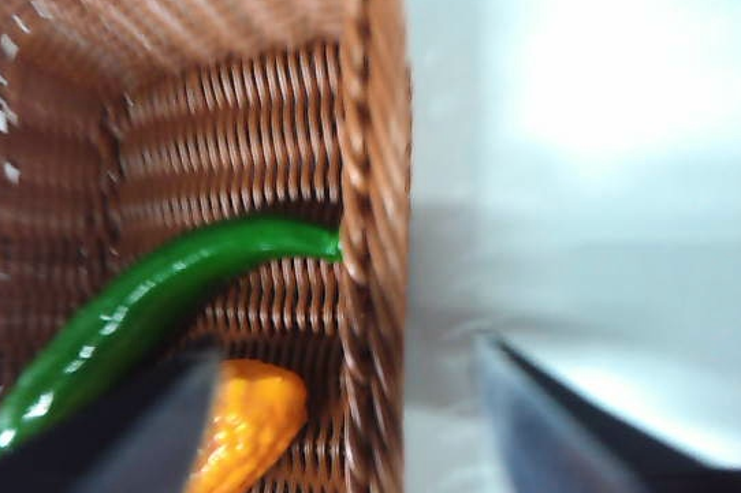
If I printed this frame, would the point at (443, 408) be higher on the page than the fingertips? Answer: no
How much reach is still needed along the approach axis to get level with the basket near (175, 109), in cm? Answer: 14.3
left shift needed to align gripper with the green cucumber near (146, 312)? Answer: yes
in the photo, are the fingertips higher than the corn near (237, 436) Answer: yes
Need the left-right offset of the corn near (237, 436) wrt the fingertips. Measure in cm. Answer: left by 1.6
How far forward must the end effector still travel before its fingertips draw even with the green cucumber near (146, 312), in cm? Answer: 7.9
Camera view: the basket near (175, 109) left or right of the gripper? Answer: left
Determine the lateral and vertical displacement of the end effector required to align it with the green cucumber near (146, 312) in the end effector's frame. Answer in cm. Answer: left by 7.2; down by 3.5
